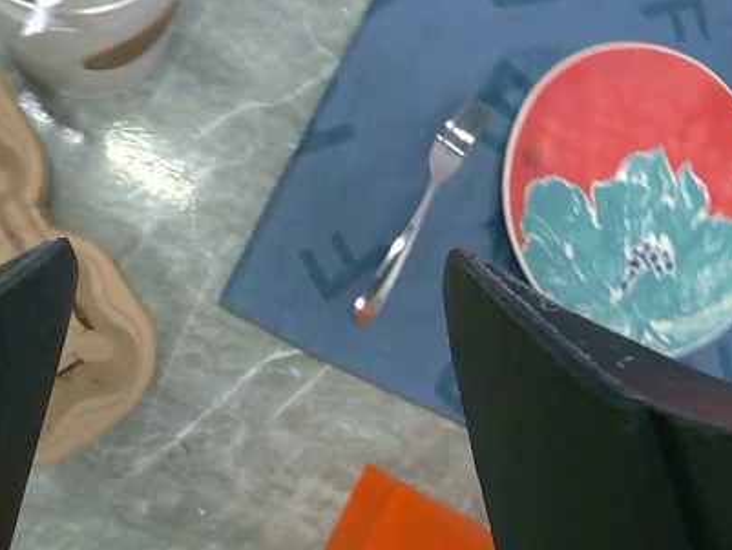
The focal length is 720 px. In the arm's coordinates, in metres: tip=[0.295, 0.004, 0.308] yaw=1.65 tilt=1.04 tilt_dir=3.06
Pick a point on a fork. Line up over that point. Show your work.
Fork: at (460, 130)
Where the gripper would land: (151, 269)
Gap right in the image ≈ 0.201 m
Gap up in the image ≈ 0.095 m
Image right, in the arm's axes = (cos(yaw), sin(yaw)) = (cos(1.65), sin(1.65)) = (-0.079, 0.997)
Image up, in the arm's axes = (-sin(yaw), cos(yaw)) = (-0.997, -0.079)
Move = gap right × image right + gap up × image up = 0.201 × (-0.079, 0.997) + 0.095 × (-0.997, -0.079) = (-0.111, 0.193) m
New position = tip + move = (0.295, 0.004) + (-0.111, 0.193) = (0.184, 0.197) m
Distance to move = √((-0.111)² + 0.193²) = 0.223 m
Already lined up (within 0.02 m)? 0.223 ≥ 0.02, so no
